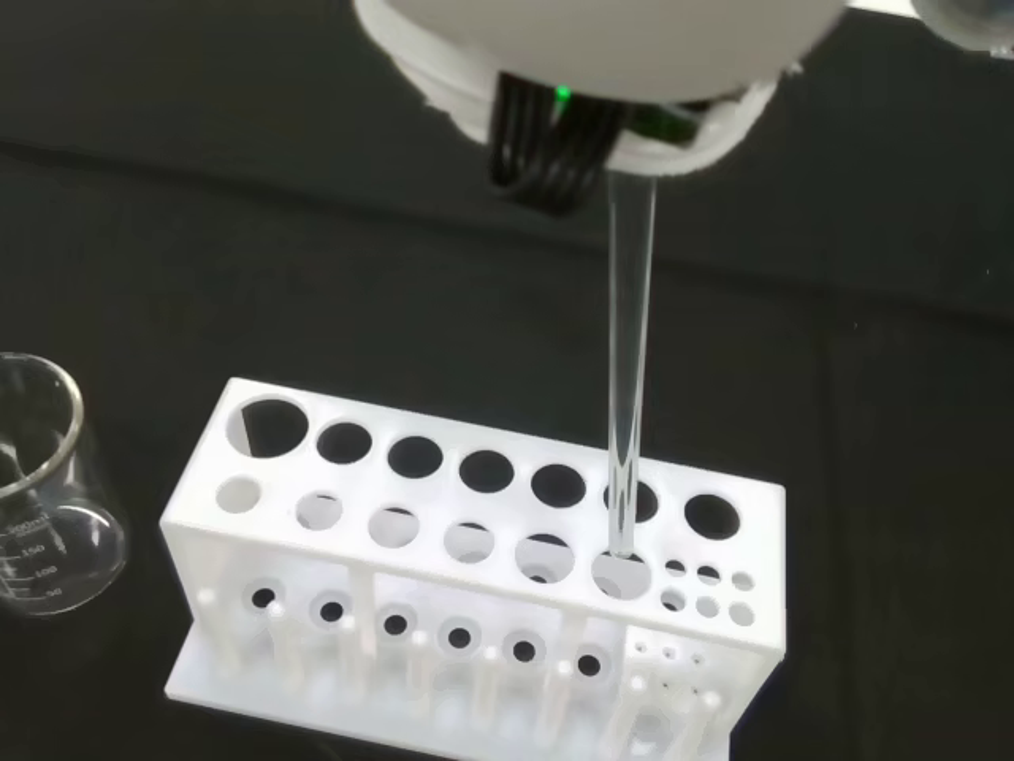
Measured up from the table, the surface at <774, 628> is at 89mm.
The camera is 399mm above the table.
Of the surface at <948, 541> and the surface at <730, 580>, the surface at <948, 541> is lower.
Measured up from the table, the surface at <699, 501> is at 80mm.
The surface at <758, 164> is 0mm above the table.
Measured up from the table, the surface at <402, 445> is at 75mm.
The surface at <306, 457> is 88mm above the table.
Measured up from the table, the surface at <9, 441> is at 59mm.
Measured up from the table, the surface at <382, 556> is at 90mm.
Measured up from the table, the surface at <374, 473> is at 88mm.
